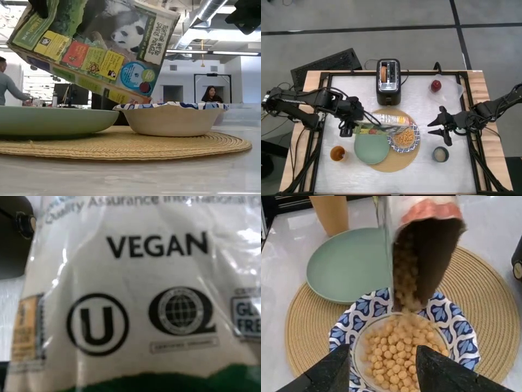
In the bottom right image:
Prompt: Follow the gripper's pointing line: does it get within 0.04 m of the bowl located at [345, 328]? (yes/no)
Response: No

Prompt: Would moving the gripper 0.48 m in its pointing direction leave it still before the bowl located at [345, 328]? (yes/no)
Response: No

